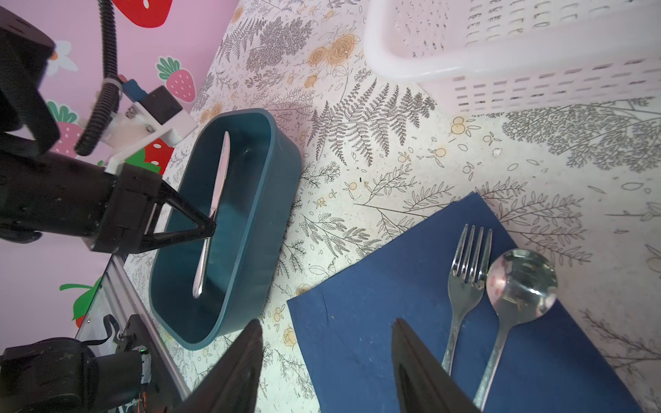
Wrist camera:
Say how far the tool tip is from the paper napkin located at (375, 278). Give it in mm. Digits only.

123

From the tips of the fingers, how far forward along the approach axis is the knife located at (219, 179) (mm)? Digits only.

204

How far in the gripper's pointing direction does the fork located at (468, 275) lie beyond the fingertips (mm)? Digits only.

68

What's the left-right and up-down distance between where the gripper is pointing and the white basket located at (464, 66) (mm)?

67 right, 91 up

How much farther forward along the gripper's axis is the white basket located at (464, 66) than the fingertips (mm)? Digits only.

62

left shift needed to align gripper with the knife located at (219, 179)?

Yes

Compute the distance along the gripper's forward axis from the finger tips to the teal tray located at (279, 200). Give it in mm. Digits only.

164

